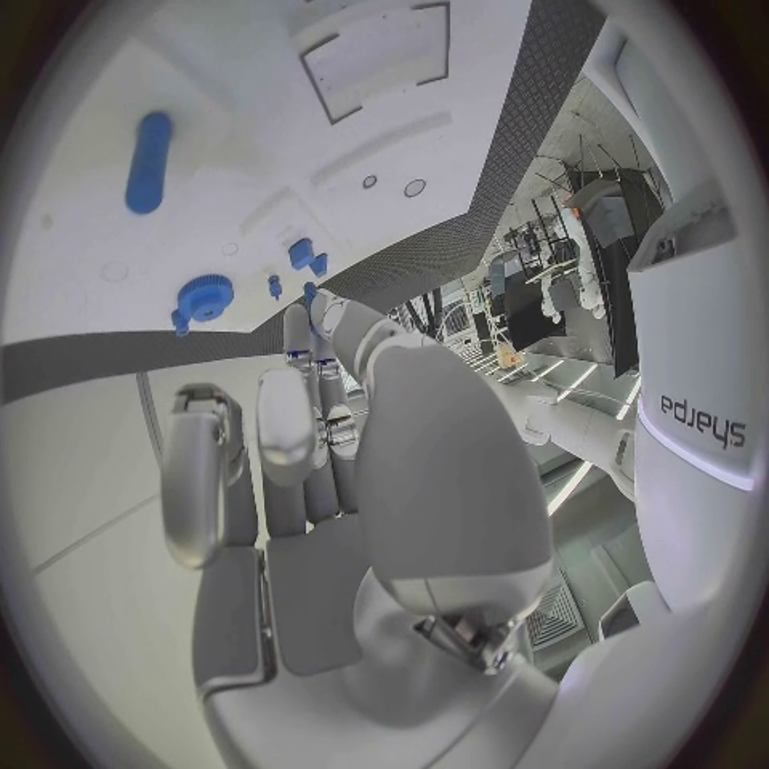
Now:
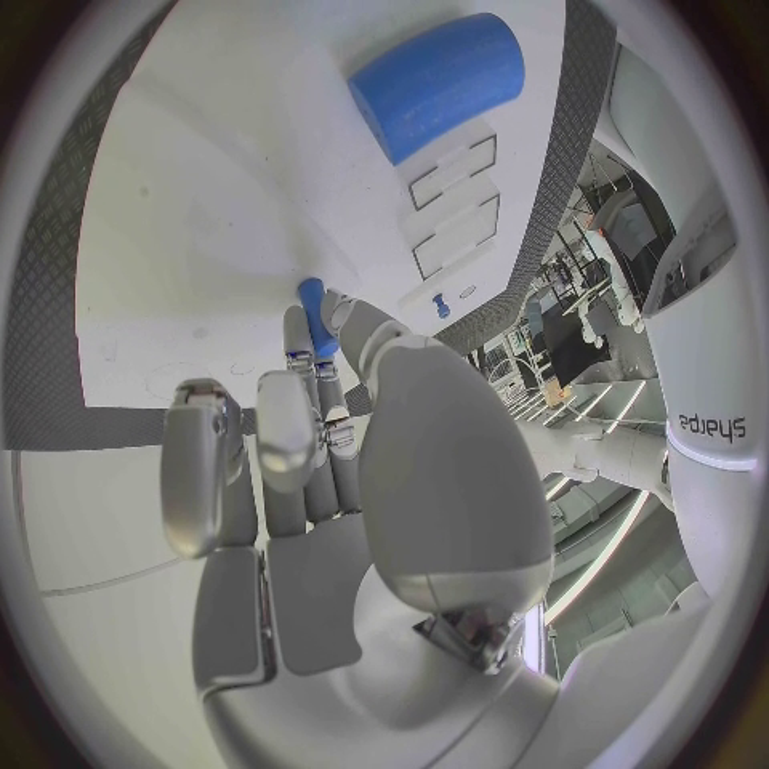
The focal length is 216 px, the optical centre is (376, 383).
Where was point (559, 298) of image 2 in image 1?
[524, 266]
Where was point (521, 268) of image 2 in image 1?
[484, 201]
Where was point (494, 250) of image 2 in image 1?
[450, 160]
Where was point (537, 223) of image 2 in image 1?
[506, 147]
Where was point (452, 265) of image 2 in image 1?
[395, 161]
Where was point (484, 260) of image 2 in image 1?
[438, 169]
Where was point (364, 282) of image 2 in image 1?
[279, 163]
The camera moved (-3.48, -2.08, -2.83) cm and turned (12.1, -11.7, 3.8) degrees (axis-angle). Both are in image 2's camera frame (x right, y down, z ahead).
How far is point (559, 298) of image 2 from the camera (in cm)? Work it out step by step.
In image 1: (524, 266)
Lens distortion: too large to triangulate
Depth ≈ 166.3 cm
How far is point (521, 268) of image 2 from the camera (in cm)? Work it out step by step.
In image 1: (484, 201)
Lens distortion: too large to triangulate
Depth ≈ 26.6 cm
